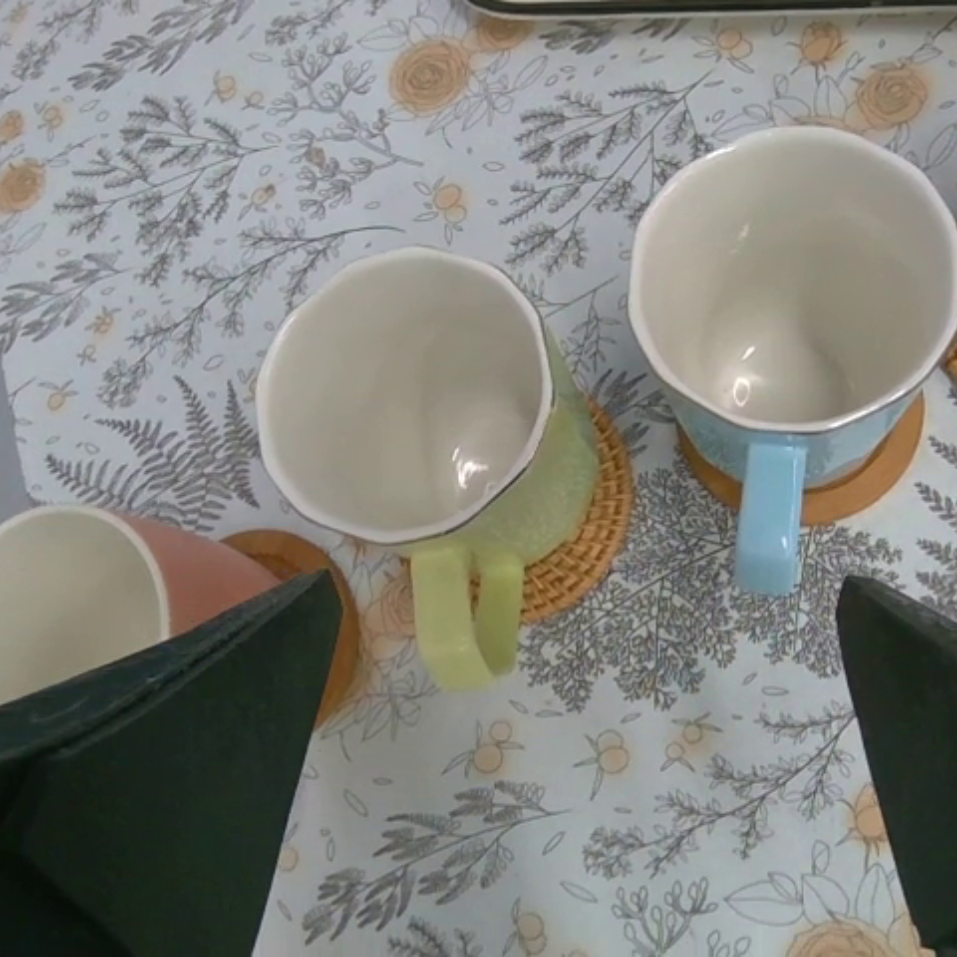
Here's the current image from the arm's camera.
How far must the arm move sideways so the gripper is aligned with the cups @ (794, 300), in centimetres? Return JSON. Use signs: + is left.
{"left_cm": -7.0}

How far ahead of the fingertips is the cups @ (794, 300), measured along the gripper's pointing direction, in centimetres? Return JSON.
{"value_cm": 15.7}

